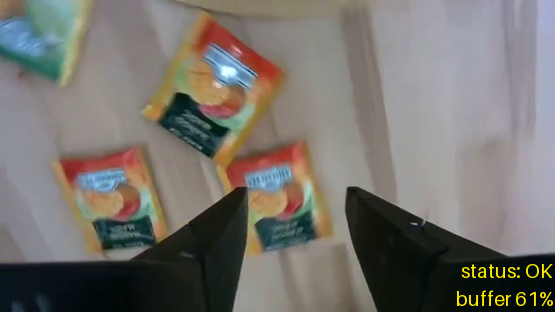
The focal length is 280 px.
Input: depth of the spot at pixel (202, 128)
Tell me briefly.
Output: I'd estimate 7.3 inches.
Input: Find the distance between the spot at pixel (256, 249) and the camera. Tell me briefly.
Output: I'd say 8.5 inches.
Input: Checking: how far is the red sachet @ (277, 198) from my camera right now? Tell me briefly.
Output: Roughly 8.0 inches.
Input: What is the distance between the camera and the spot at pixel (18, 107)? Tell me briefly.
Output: 7.3 inches, roughly.
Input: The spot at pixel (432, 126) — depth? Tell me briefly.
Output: Roughly 7.6 inches from the viewpoint.
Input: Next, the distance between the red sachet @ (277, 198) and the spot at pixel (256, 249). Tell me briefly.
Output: That's roughly 1.8 inches.
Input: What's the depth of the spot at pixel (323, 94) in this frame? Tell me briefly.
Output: Depth: 7.3 inches.
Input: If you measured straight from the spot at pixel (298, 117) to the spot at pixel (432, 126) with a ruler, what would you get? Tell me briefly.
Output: It's about 3.6 inches.
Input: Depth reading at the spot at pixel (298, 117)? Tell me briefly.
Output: Around 7.5 inches.
